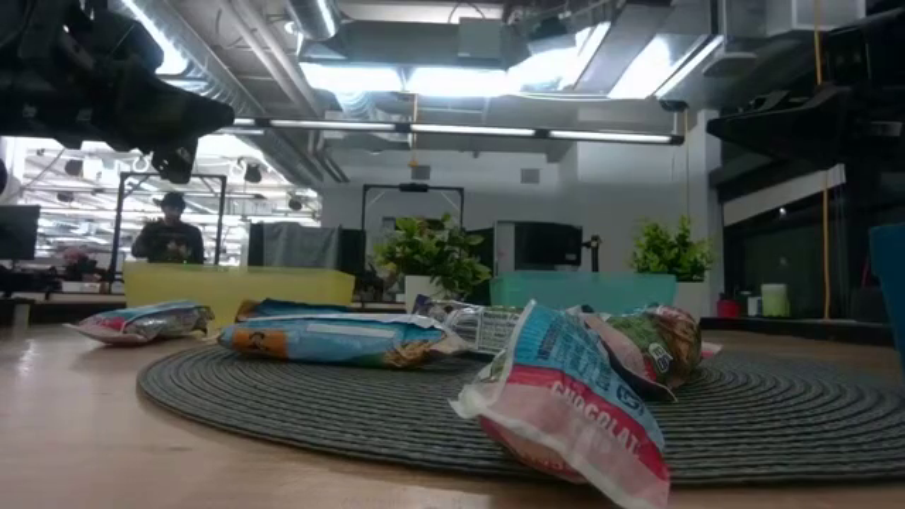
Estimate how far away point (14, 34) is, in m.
0.37
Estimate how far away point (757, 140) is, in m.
0.37
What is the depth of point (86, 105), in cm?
35.9
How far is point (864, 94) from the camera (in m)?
0.35
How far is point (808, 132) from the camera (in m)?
0.36
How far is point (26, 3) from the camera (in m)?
0.37
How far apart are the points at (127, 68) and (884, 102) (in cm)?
58.6
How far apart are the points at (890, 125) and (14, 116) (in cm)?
64.3
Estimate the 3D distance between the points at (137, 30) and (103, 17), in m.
0.02
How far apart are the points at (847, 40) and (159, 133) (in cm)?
56.3
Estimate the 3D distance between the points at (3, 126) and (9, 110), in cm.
2.0
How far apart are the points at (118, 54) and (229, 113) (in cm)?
10.7
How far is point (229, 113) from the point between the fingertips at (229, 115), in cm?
0.4
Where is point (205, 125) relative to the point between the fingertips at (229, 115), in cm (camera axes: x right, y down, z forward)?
-1.9, 0.9, -0.2
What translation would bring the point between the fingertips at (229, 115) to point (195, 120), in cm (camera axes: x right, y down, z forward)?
-2.2, 0.8, -1.3
